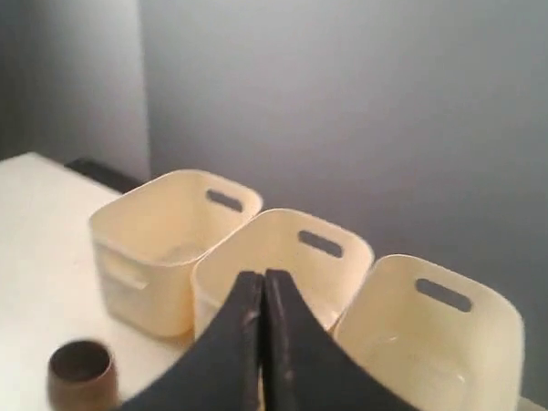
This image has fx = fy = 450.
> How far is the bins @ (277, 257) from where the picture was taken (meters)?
about 0.712 meters
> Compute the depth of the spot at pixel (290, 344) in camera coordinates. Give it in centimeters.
about 8.2 centimeters
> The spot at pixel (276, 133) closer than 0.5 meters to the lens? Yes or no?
no
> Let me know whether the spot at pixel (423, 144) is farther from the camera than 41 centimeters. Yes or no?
yes
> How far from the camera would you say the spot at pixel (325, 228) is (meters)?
about 0.678 meters
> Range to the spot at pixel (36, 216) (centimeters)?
about 82.8 centimeters
